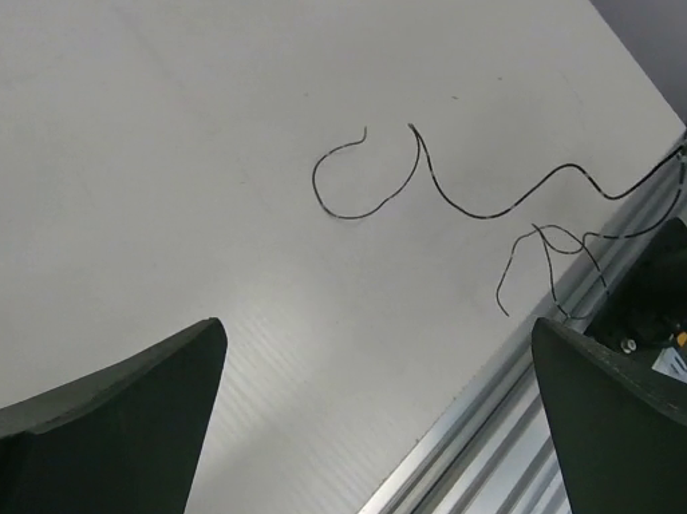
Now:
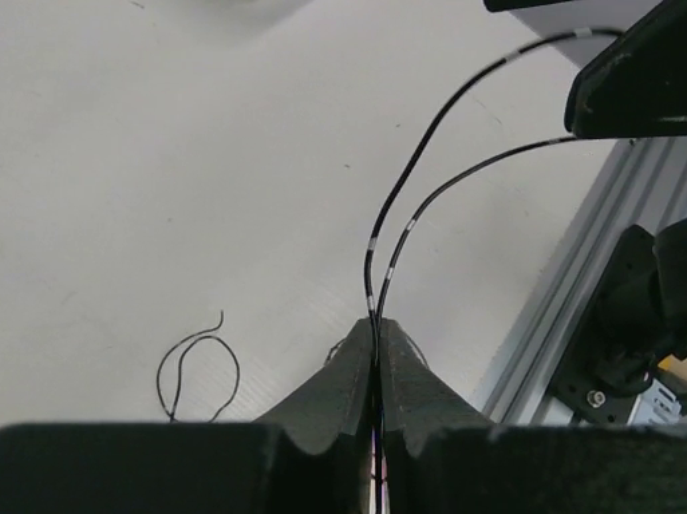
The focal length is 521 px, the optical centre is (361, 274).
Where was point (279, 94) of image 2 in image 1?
[409, 21]
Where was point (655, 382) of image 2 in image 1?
[673, 349]
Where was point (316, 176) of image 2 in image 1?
[430, 97]
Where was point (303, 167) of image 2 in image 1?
[420, 87]
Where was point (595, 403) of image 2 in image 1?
[627, 349]
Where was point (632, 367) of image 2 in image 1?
[659, 330]
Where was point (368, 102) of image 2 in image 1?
[480, 51]
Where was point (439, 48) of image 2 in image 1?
[541, 27]
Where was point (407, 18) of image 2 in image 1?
out of view
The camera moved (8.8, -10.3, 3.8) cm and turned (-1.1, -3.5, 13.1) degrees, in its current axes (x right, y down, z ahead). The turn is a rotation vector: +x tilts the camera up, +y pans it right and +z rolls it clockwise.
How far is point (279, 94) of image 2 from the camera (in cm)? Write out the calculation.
Same point in image 1: (409, 21)
Lens distortion: small
With the camera's turn undone = (409, 21) rotated by (1.1, 3.5, -13.1) degrees = (381, 0)
Parallax in x = 381 - 279 = 102 px
Pixels from centre = 381 - 361 = 20 px
Depth = (focal length × move right - pixels from centre × move ahead) / parallax = (521 × 8.8 - 20 × 3.8) / 102 = (4584.8 - 76) / 102 = 4508.8 / 102 = 44.2 cm
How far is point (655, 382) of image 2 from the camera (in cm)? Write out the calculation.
Same point in image 1: (673, 349)
Lens distortion: too large to triangulate
Estimated depth ≈ 43.2 cm
